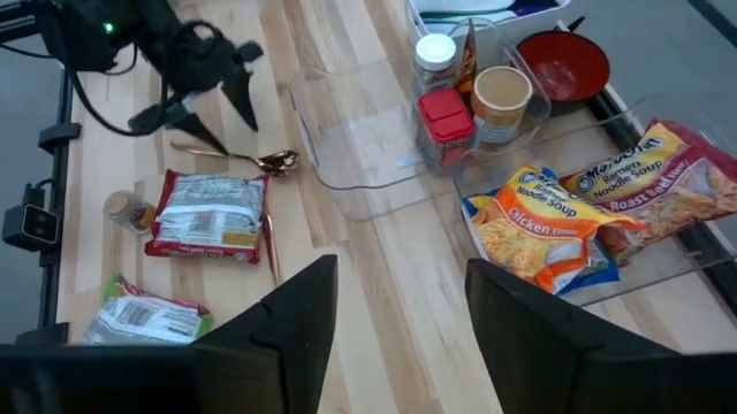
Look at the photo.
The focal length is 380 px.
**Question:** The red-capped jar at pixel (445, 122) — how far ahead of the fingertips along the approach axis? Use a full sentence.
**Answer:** Looking down the gripper's axis, the fingertips are behind the red-capped jar at pixel (445, 122) by 32.2 centimeters.

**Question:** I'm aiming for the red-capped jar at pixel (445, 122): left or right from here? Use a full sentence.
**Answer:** With the gripper as reference, the red-capped jar at pixel (445, 122) sits to the right.

